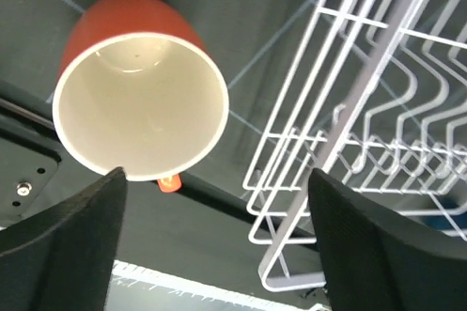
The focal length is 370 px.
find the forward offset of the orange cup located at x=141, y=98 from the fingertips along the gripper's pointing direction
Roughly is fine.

9 cm

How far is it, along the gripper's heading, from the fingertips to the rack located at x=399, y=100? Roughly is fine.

18 cm

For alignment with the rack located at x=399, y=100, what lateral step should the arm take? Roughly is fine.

right: 18 cm

